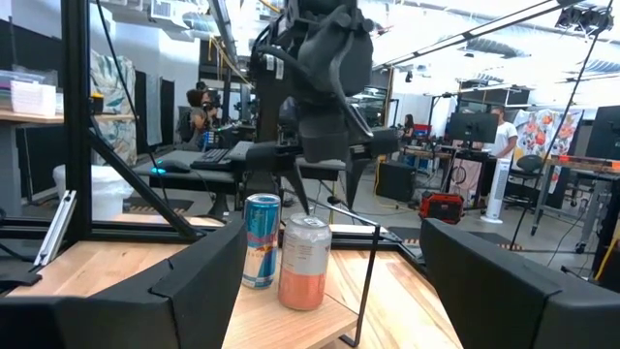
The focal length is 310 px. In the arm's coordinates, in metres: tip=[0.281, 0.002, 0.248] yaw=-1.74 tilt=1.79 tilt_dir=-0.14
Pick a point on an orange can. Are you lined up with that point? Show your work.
Orange can: pixel (306, 242)
Where the gripper would land, going straight down: below the picture
Offset right in the picture ≈ -0.001 m
Offset up in the picture ≈ 0.277 m
Picture right, in the arm's axes = (cos(yaw), sin(yaw)) = (cos(-1.74), sin(-1.74)) = (-0.168, -0.986)
Picture up, in the arm's axes = (-sin(yaw), cos(yaw)) = (0.986, -0.168)
Move = offset right × picture right + offset up × picture up = -0.001 × (-0.168, -0.986) + 0.277 × (0.986, -0.168) = (0.273, -0.046) m
New position = tip + move = (0.281, 0.002) + (0.273, -0.046) = (0.554, -0.044) m
Distance to move = √(0.273² + (-0.046)²) = 0.277 m
Lined up (within 0.02 m)? 0.277 ≥ 0.02, so no
